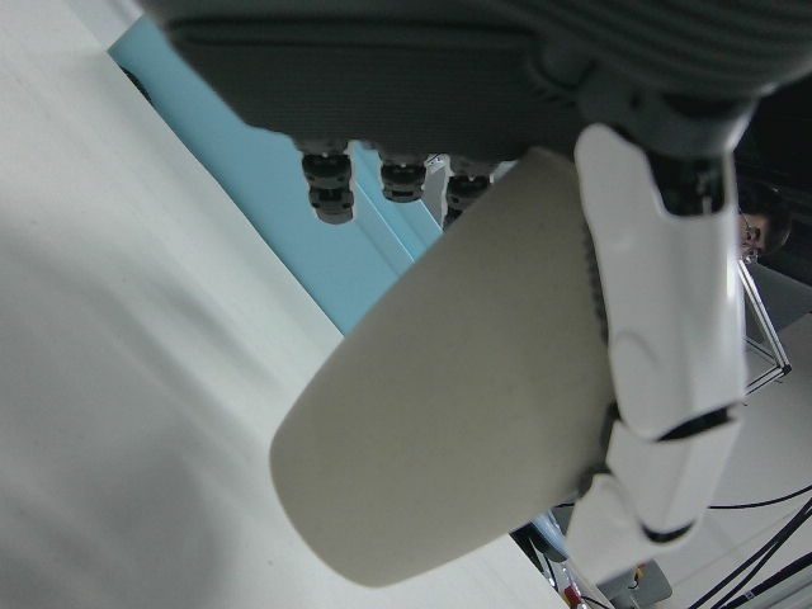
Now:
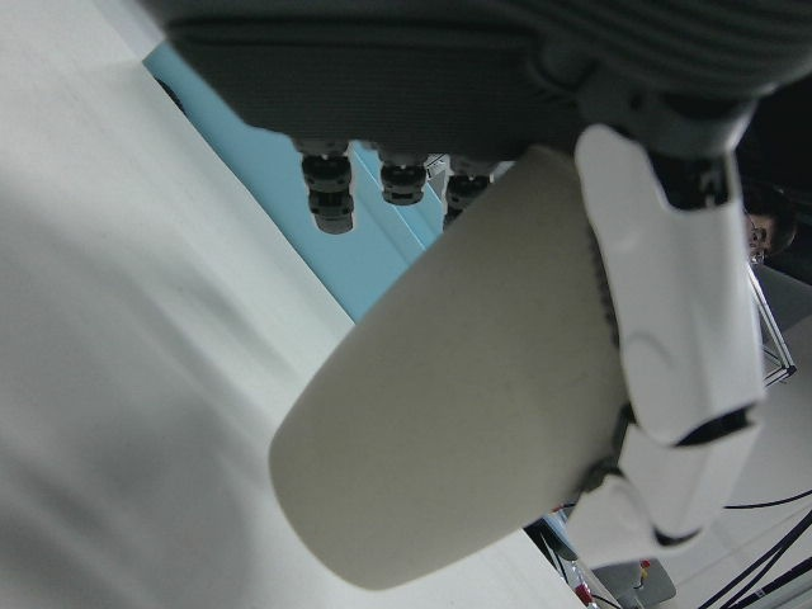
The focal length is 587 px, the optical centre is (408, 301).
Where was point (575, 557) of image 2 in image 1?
[564, 558]
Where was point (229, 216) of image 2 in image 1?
[194, 210]
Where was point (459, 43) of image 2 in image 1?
on the gripper
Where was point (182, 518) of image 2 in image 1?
[100, 528]
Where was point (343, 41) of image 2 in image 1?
on the gripper
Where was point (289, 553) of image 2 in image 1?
[230, 564]
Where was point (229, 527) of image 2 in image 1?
[158, 537]
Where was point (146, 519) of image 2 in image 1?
[55, 530]
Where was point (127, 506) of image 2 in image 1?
[32, 517]
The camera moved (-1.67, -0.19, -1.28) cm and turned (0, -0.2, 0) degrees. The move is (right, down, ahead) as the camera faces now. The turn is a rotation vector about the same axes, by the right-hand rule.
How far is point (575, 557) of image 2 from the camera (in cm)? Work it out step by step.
Same point in image 1: (564, 558)
Lens distortion: small
Corrected for the turn = (564, 558) rotated by (0, 0.2, 0) degrees = (566, 558)
Disparity in x = 566 - 575 = -9 px, too small to triangulate
Depth by eye ~ 78.8 cm
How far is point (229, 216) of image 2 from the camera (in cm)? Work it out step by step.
Same point in image 1: (194, 210)
Lens distortion: small
Corrected for the turn = (194, 210) rotated by (0, 0.2, 0) degrees = (196, 210)
Disparity in x = 196 - 229 = -33 px
Pixels from centre = 196 - 408 = -212 px
Depth = (focal length * move right - pixels from centre * move ahead) / disparity = (587 * (-1.67) - (-212) * (-1.28)) / (-33) = (-980.29 - 271.36) / (-33) = -1251.65 / (-33) = 37.9 cm
